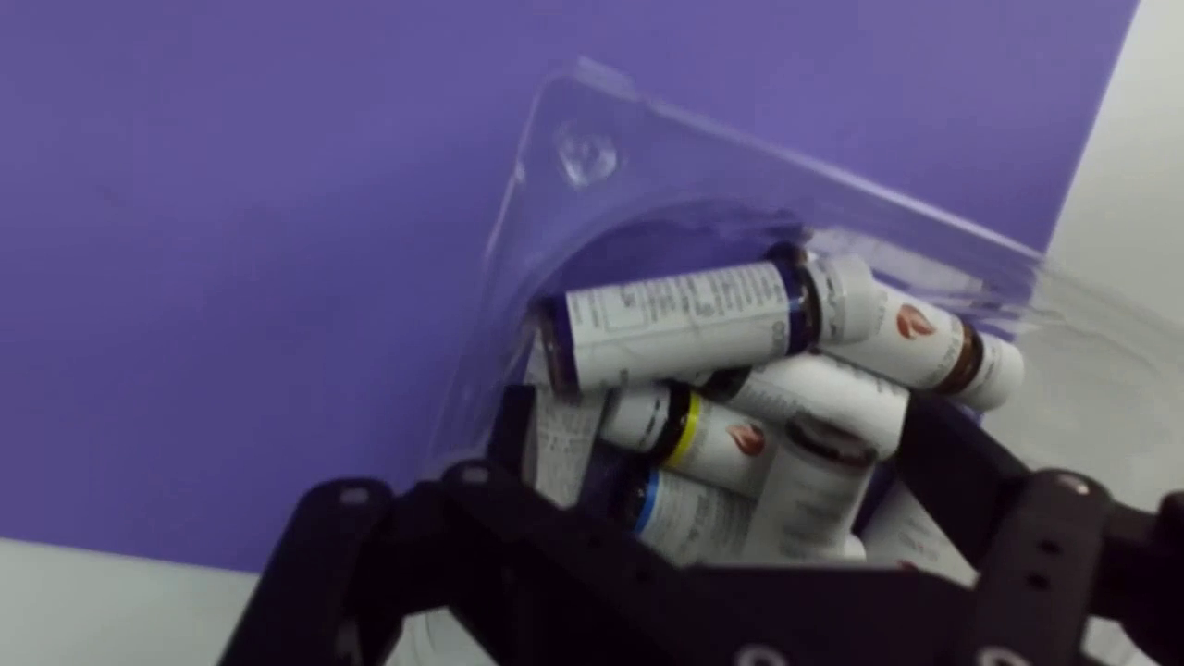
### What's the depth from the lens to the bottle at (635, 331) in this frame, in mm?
155 millimeters

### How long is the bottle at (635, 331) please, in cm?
8 centimeters

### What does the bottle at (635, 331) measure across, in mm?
23 millimeters

